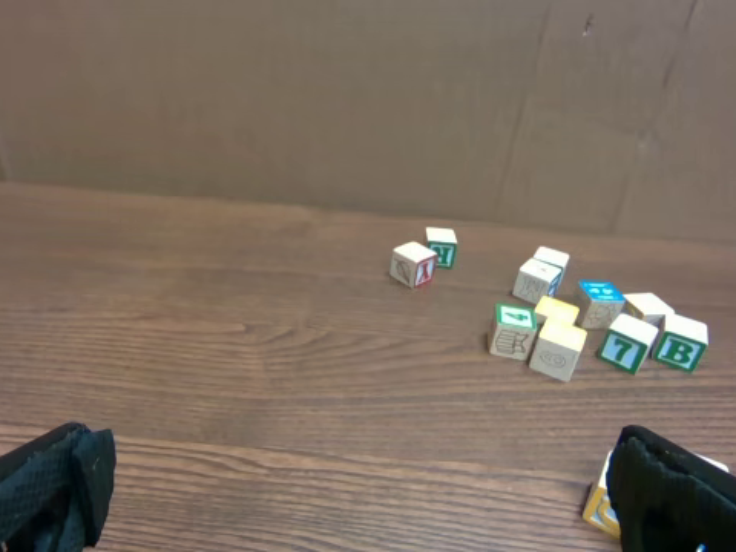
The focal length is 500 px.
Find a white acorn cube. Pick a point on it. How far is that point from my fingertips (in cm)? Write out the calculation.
Where the fingertips would meet: at (337, 453), depth ≈ 9.5 cm
White acorn cube: at (413, 258), depth ≈ 46.0 cm
Ahead = object depth - fingertip depth = 46.0 - 9.5 = 36.5 cm
Right of the fingertips ≈ 6.6 cm
Down from the fingertips ≈ -5.1 cm
Distance = √(ahead² + right² + down²) = √(36.5² + 6.6² + (-5.1)²) = 37.4 cm
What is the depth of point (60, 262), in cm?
46.4
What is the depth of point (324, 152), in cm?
59.6
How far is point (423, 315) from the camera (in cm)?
43.3
